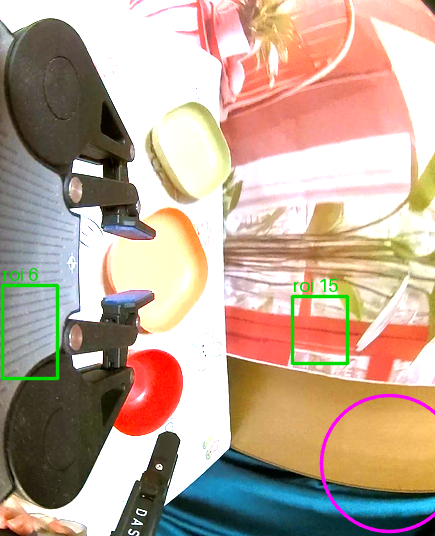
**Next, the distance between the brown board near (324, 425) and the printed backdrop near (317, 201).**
0.409 metres

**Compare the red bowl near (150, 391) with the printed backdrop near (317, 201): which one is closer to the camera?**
the red bowl

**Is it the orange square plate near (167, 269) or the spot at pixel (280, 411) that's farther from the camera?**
the spot at pixel (280, 411)

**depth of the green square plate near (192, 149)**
0.349 metres

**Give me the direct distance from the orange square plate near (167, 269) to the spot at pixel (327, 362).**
0.295 metres

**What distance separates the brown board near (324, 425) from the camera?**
0.366 metres

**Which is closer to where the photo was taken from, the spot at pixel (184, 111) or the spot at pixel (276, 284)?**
the spot at pixel (184, 111)

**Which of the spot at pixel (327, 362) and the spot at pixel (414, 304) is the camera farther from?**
the spot at pixel (327, 362)

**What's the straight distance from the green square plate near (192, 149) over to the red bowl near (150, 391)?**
0.345 metres

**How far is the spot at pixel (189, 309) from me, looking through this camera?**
0.325 metres

